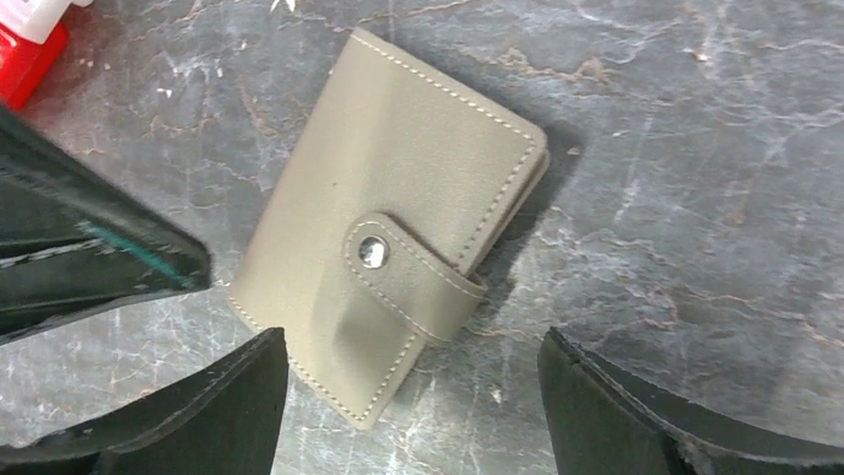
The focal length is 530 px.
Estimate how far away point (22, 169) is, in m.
0.134
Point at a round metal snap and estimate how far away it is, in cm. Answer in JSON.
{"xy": [372, 246], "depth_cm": 15.5}
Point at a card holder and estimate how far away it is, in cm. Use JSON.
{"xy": [415, 168], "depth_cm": 15.2}
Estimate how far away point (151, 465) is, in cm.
7.3
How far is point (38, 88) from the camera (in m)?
0.274
